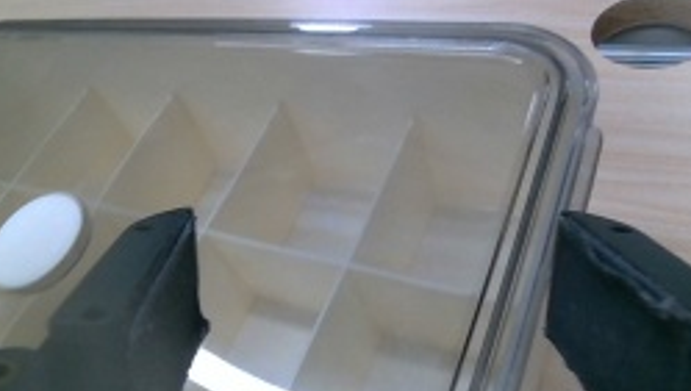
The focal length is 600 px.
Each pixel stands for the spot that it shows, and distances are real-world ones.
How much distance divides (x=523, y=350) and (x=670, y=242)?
0.376 feet

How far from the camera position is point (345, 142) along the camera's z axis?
23.5 cm

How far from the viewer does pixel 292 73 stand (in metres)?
0.219

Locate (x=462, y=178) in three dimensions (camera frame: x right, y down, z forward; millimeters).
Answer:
(42, -6, 223)

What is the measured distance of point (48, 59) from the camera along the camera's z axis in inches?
11.05

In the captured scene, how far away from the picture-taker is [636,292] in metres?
0.078

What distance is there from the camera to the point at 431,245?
231 millimetres

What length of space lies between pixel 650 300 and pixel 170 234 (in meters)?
0.066

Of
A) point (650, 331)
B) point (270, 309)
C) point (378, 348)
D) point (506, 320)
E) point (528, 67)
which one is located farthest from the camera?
point (270, 309)

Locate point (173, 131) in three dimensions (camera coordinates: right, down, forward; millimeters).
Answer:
(-75, -28, 261)

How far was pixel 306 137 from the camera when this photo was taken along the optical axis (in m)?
0.244

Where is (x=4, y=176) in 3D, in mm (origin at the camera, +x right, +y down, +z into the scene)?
(-178, -10, 305)

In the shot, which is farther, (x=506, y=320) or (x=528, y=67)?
(x=528, y=67)

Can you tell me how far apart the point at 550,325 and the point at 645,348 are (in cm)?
4.2

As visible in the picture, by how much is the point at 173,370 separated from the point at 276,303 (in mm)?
147

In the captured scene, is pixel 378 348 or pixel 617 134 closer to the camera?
pixel 378 348

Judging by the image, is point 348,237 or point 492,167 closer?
point 492,167

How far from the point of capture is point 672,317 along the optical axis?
71 mm

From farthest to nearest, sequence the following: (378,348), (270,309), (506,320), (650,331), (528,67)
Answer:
(270,309) → (378,348) → (528,67) → (506,320) → (650,331)

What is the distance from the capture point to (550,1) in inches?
11.71

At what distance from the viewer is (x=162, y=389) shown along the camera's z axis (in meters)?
0.079

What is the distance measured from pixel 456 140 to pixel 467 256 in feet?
0.147

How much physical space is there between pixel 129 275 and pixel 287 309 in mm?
155
